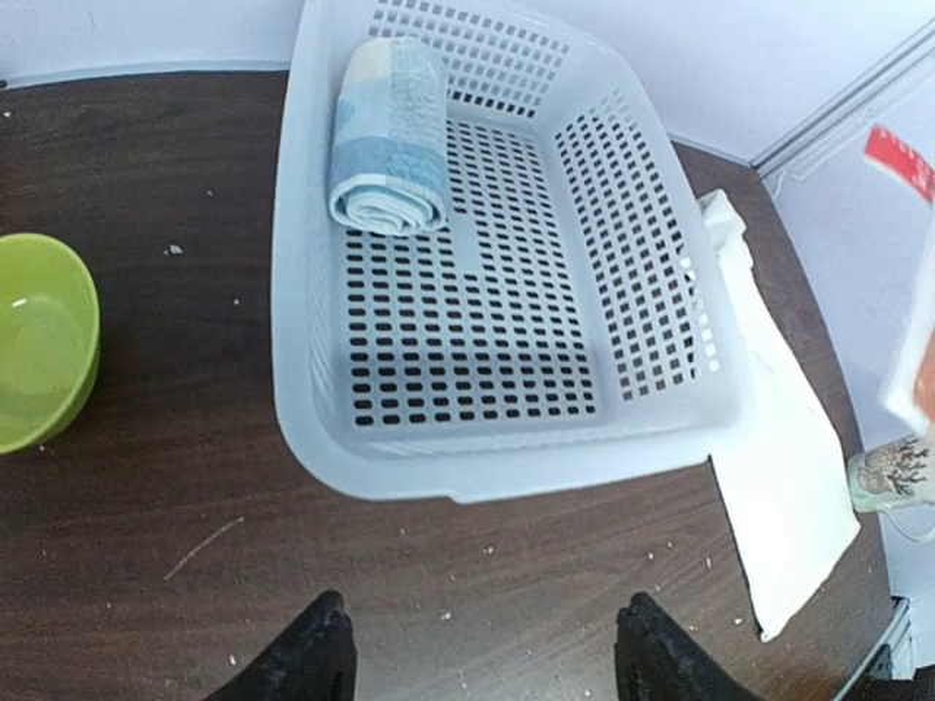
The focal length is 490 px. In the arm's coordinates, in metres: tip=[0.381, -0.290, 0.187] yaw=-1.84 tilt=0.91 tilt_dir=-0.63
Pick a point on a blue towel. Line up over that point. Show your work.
Blue towel: at (390, 189)
Going straight down, the gripper lands at: (350, 582)
Offset right in the picture ≈ -0.010 m, after correcting for the viewing angle (in raw pixels, the point is right of the landing spot)
Offset up in the picture ≈ 0.212 m
Picture right, in the arm's axes = (cos(yaw), sin(yaw)) = (cos(-1.84), sin(-1.84)) = (-0.266, -0.964)
Picture up, in the arm's axes = (-sin(yaw), cos(yaw)) = (0.964, -0.266)
Move = offset right * picture right + offset up * picture up = -0.010 * (-0.266, -0.964) + 0.212 * (0.964, -0.266) = (0.207, -0.047) m
Target = tip + move = (0.381, -0.290) + (0.207, -0.047) = (0.588, -0.337) m
Distance to move = sqrt(0.207^2 + (-0.047)^2) = 0.212 m
Lined up already (within 0.02 m)? 0.212 >= 0.02, so no
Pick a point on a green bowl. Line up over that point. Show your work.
Green bowl: at (50, 313)
Going straight down, the gripper lands at: (350, 582)
Offset right in the picture ≈ -0.194 m
Offset up in the picture ≈ 0.117 m
Picture right, in the arm's axes = (cos(yaw), sin(yaw)) = (cos(-1.84), sin(-1.84)) = (-0.266, -0.964)
Picture up, in the arm's axes = (-sin(yaw), cos(yaw)) = (0.964, -0.266)
Move = offset right * picture right + offset up * picture up = -0.194 * (-0.266, -0.964) + 0.117 * (0.964, -0.266) = (0.164, 0.156) m
Target = tip + move = (0.381, -0.290) + (0.164, 0.156) = (0.545, -0.134) m
Distance to move = sqrt(0.164^2 + 0.156^2) = 0.226 m
Lined up already (within 0.02 m)? 0.226 >= 0.02, so no
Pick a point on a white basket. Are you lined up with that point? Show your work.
White basket: at (547, 343)
Going straight down, the gripper lands at: (350, 582)
Offset right in the picture ≈ 0.121 m
Offset up in the picture ≈ 0.161 m
Picture right, in the arm's axes = (cos(yaw), sin(yaw)) = (cos(-1.84), sin(-1.84)) = (-0.266, -0.964)
Picture up, in the arm's axes = (-sin(yaw), cos(yaw)) = (0.964, -0.266)
Move = offset right * picture right + offset up * picture up = 0.121 * (-0.266, -0.964) + 0.161 * (0.964, -0.266) = (0.123, -0.159) m
Target = tip + move = (0.381, -0.290) + (0.123, -0.159) = (0.504, -0.449) m
Distance to move = sqrt(0.123^2 + (-0.159)^2) = 0.201 m
Lined up (within 0.02 m)? 0.201 >= 0.02, so no
